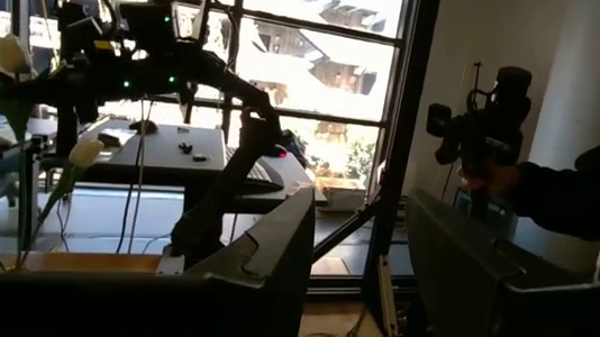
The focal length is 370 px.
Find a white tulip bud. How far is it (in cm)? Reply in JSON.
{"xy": [85, 151], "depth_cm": 51.3}
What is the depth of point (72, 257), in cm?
74.9
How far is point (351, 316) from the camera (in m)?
0.733
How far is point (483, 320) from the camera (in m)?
0.063
